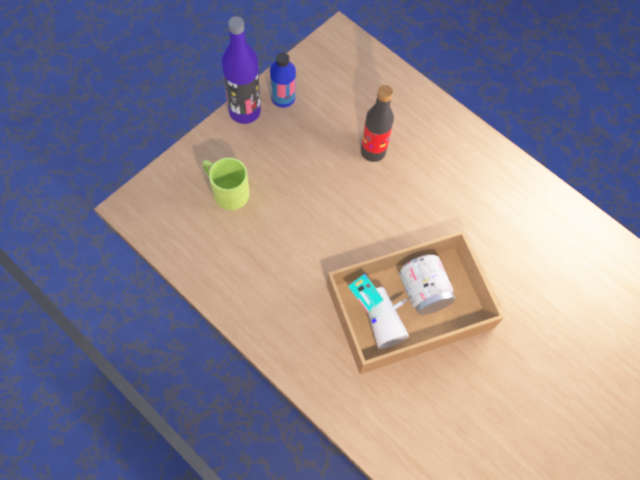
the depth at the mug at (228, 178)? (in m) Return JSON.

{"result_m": 1.60}

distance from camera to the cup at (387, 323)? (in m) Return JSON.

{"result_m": 1.41}

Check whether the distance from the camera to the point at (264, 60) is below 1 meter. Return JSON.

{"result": false}

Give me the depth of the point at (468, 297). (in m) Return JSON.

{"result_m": 1.51}

